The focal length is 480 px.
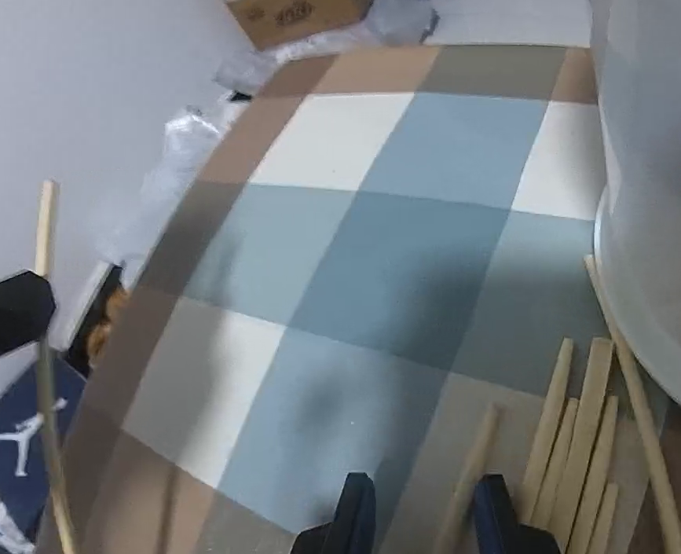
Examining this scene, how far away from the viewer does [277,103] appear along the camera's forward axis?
254mm

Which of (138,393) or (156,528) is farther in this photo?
(138,393)

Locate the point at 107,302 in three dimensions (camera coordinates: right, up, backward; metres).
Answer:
(-0.465, -0.033, -0.884)

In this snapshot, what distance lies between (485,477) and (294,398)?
68mm

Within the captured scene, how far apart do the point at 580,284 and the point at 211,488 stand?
0.440 feet

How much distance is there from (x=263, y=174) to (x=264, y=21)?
88.3 centimetres

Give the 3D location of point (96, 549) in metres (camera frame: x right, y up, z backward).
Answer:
(-0.106, -0.103, -0.158)

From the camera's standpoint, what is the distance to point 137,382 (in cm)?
19.0

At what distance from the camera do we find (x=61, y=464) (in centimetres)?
19.1

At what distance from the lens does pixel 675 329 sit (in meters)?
0.08

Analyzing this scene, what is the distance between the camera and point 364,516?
98 millimetres

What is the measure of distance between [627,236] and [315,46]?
0.96 metres

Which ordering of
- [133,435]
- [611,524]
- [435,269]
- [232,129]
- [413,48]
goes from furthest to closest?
[232,129] → [413,48] → [133,435] → [435,269] → [611,524]

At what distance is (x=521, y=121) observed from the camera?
173 mm

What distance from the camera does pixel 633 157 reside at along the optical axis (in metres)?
0.06

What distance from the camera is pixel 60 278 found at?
0.85 m

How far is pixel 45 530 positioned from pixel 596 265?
25.2 cm

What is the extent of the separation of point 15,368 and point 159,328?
0.82m

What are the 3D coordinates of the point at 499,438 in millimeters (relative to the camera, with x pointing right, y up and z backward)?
(41, -41, -116)

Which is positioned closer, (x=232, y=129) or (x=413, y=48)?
(x=413, y=48)

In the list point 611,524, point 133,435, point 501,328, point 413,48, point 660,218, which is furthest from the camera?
point 413,48

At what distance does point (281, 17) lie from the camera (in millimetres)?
915

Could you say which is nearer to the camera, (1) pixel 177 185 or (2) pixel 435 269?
(2) pixel 435 269
